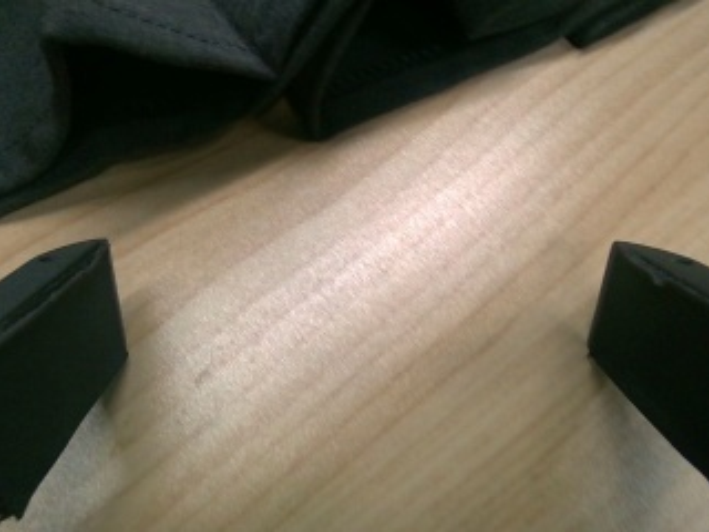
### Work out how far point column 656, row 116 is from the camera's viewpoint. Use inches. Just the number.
5.6

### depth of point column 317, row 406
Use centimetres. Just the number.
11.2

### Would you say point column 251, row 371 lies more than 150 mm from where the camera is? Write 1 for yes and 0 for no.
0

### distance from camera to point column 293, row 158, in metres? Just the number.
0.133

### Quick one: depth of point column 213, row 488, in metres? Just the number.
0.105

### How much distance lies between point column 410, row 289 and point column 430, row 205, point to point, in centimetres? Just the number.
2.4

